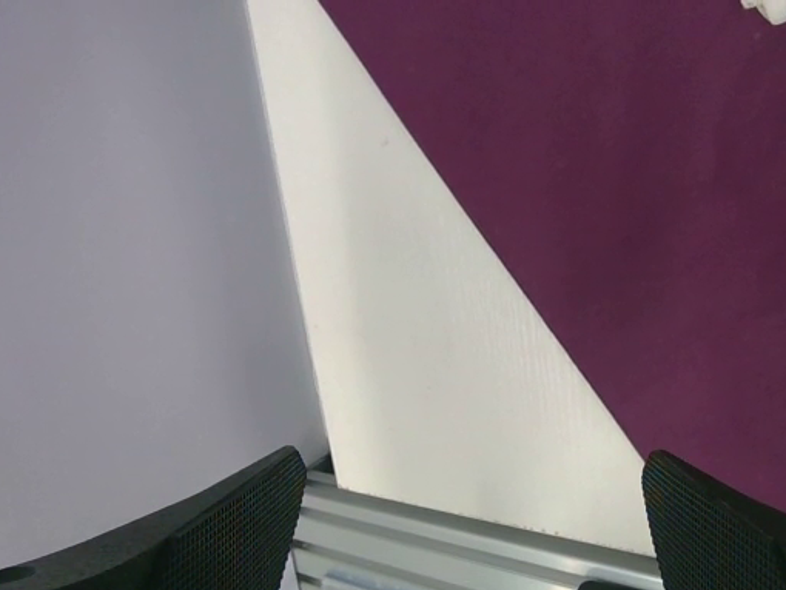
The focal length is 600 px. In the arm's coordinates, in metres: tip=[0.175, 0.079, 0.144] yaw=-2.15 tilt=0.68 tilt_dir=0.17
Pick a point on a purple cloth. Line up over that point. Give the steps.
Purple cloth: at (640, 153)
Going straight down, the gripper lands at: (623, 323)
Error right in the picture ≈ 0.001 m
Error up in the picture ≈ 0.069 m
Picture right, in the arm's axes = (cos(yaw), sin(yaw)) = (cos(-2.15), sin(-2.15)) = (-0.547, -0.837)
Picture up, in the arm's axes = (-sin(yaw), cos(yaw)) = (0.837, -0.547)
Move = error right × picture right + error up × picture up = 0.001 × (-0.547, -0.837) + 0.069 × (0.837, -0.547) = (0.057, -0.039) m
Target = tip + move = (0.175, 0.079) + (0.057, -0.039) = (0.232, 0.040) m
Distance to move = √(0.057² + (-0.039)²) = 0.069 m
Lined up to begin with (within 0.02 m)? 0.069 ≥ 0.02, so no
